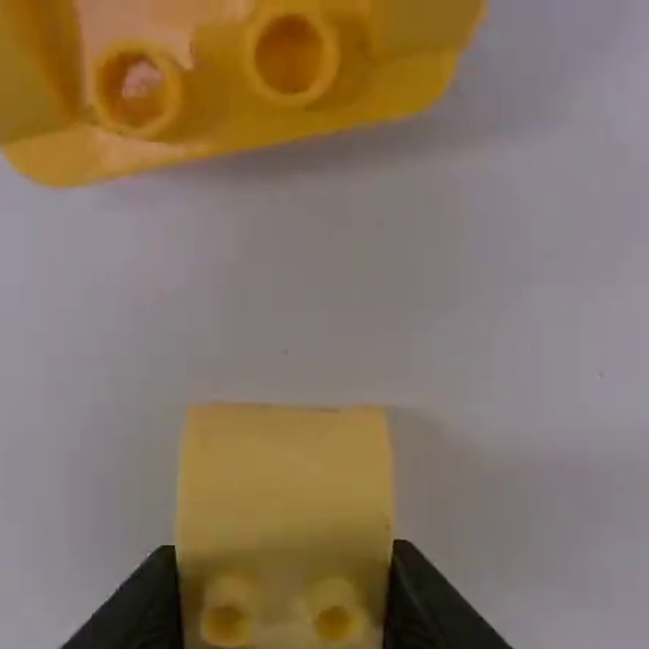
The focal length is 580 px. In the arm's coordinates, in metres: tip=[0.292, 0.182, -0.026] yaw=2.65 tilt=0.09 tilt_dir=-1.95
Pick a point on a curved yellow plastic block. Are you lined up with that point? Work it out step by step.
Curved yellow plastic block: pixel (283, 482)
Spot straight below the gripper: (287, 575)
Gap right in the image ~ 0.000 m
Gap up in the image ~ 0.021 m
Image right, in the arm's axes = (cos(yaw), sin(yaw)) = (cos(2.65), sin(2.65)) = (-0.882, 0.472)
Image up, in the arm's axes = (-sin(yaw), cos(yaw)) = (-0.472, -0.882)
Move = gap right * image right + gap up * image up = 0.000 * (-0.882, 0.472) + 0.021 * (-0.472, -0.882) = (-0.010, -0.019) m
Target = tip + move = (0.292, 0.182) + (-0.010, -0.019) = (0.282, 0.163) m
Length of the move = sqrt((-0.010)**2 + (-0.019)**2) = 0.021 m
Lined up (within 0.02 m)? 0.021 >= 0.02, so no
